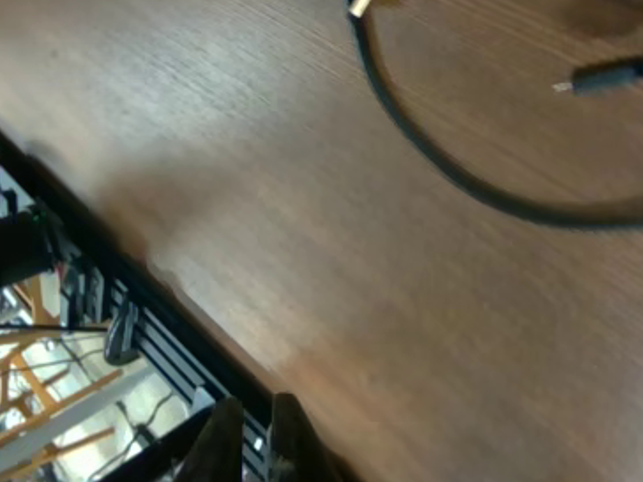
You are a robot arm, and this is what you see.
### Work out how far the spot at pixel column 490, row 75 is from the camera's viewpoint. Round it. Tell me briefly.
It's roughly 0.25 m from the lens.

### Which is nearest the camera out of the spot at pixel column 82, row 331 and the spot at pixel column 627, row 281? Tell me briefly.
The spot at pixel column 627, row 281, it seems.

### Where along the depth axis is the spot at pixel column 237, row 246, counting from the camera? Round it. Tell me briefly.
I'd estimate 0.39 m.

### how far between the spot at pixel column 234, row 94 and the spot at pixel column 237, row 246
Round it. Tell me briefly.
Roughly 0.10 m.

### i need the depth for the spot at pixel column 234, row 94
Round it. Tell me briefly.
It's roughly 0.35 m from the lens.

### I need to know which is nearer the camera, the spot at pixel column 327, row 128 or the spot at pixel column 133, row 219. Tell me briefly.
Looks like the spot at pixel column 327, row 128.

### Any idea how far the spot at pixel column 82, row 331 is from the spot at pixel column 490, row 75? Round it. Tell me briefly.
The distance is about 0.44 m.

